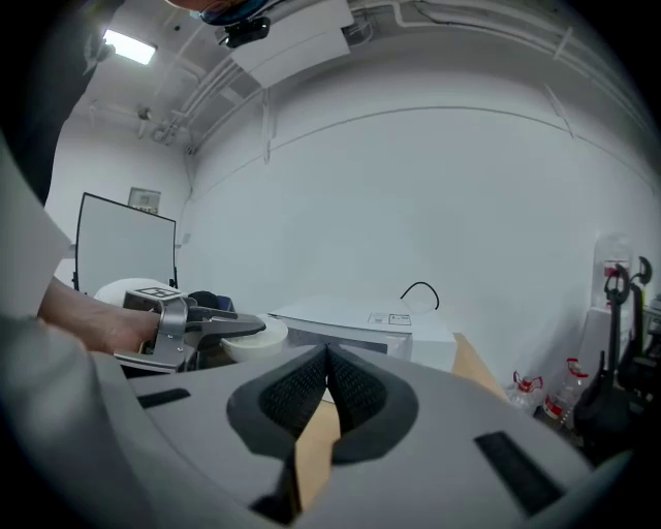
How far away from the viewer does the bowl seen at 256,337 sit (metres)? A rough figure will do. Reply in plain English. From the viewpoint of this photo, the bowl seen at 256,337 is 0.19 metres away.
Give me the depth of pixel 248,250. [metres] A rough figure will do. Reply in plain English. Pixel 248,250 lies at roughly 1.16 metres from the camera.
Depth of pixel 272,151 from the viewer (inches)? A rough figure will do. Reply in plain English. Seen from the camera, pixel 272,151 lies at a depth of 42 inches.
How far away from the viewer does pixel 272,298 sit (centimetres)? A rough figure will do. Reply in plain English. The camera is separated from pixel 272,298 by 107 centimetres.
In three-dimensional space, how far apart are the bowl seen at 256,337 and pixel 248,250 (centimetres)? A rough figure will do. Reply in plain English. Pixel 248,250 lies at a distance from the bowl seen at 256,337 of about 113 centimetres.
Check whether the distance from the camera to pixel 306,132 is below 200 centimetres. Yes
